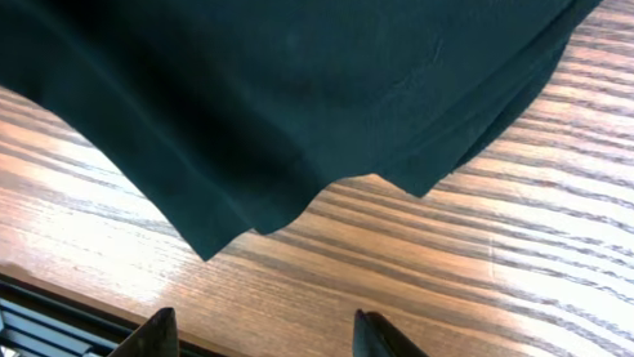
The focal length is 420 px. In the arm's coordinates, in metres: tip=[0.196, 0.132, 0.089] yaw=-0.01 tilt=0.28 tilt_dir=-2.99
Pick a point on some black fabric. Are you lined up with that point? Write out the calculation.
Black fabric: pixel (263, 71)
Where the gripper would land: (341, 155)
Gap right in the image ≈ -0.034 m
Gap up in the image ≈ 0.034 m
Image right, in the arm's axes = (cos(yaw), sin(yaw)) = (cos(-0.01), sin(-0.01)) = (1.000, -0.010)
Image up, in the arm's axes = (-sin(yaw), cos(yaw)) = (0.010, 1.000)
Move = gap right * image right + gap up * image up = -0.034 * (1.000, -0.010) + 0.034 * (0.010, 1.000) = (-0.034, 0.034) m
New position = tip + move = (0.196, 0.132) + (-0.034, 0.034) = (0.162, 0.166) m
Length of the move = sqrt((-0.034)^2 + 0.034^2) = 0.048 m
Lined up (within 0.02 m)? 0.048 >= 0.02, so no
